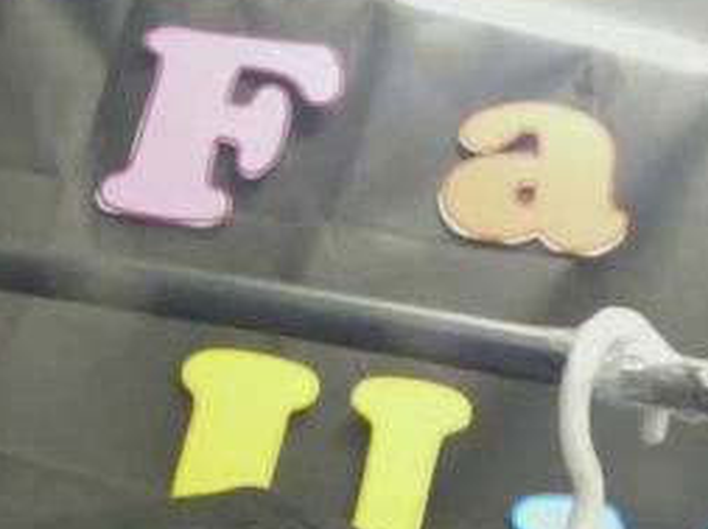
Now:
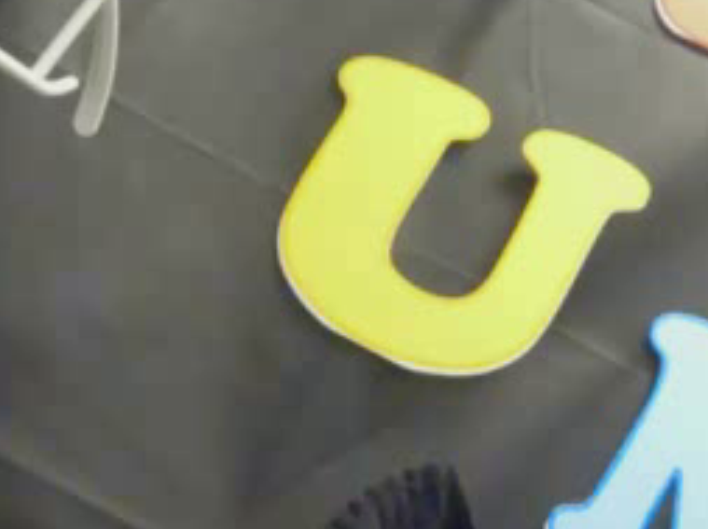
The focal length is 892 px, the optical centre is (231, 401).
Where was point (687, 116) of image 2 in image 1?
[494, 310]
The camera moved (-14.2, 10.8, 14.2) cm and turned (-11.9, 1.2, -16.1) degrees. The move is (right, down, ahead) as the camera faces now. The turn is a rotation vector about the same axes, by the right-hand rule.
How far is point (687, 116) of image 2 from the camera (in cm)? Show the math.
Match in image 1: (494, 310)
Lens distortion: too large to triangulate
Depth: about 74.2 cm
